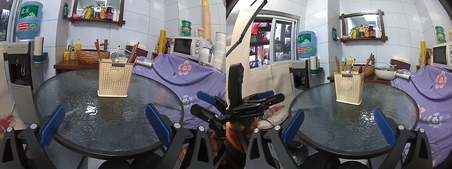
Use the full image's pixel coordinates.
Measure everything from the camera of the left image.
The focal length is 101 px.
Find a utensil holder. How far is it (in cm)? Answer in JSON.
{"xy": [114, 77], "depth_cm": 41.0}
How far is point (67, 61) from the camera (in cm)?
111.2
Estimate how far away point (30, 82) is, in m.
0.74
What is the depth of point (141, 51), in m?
1.19
